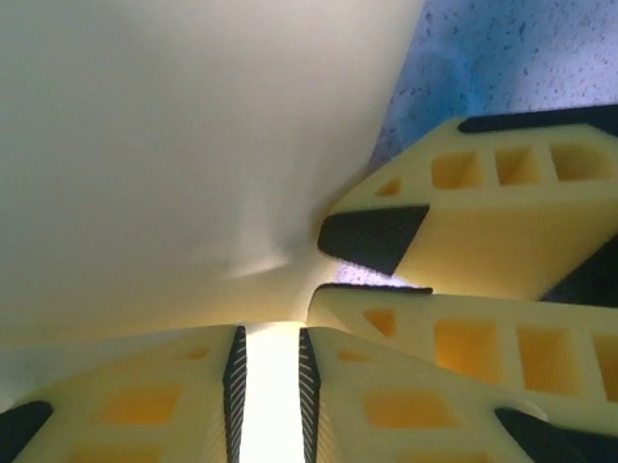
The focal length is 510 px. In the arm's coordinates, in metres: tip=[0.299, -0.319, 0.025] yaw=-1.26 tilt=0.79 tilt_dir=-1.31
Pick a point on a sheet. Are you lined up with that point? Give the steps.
Sheet: pixel (136, 72)
Spot straight below the gripper: (221, 308)
Gap right in the image ≈ -0.012 m
Gap up in the image ≈ 0.052 m
Image right, in the arm's axes = (cos(yaw), sin(yaw)) = (cos(-1.26), sin(-1.26)) = (0.306, -0.952)
Image up, in the arm's axes = (-sin(yaw), cos(yaw)) = (0.952, 0.306)
Move = gap right × image right + gap up × image up = -0.012 × (0.306, -0.952) + 0.052 × (0.952, 0.306) = (0.046, 0.027) m
New position = tip + move = (0.299, -0.319) + (0.046, 0.027) = (0.345, -0.292) m
Length of the move = √(0.046² + 0.027²) = 0.053 m
Lined up (within 0.02 m)? 0.053 ≥ 0.02, so no
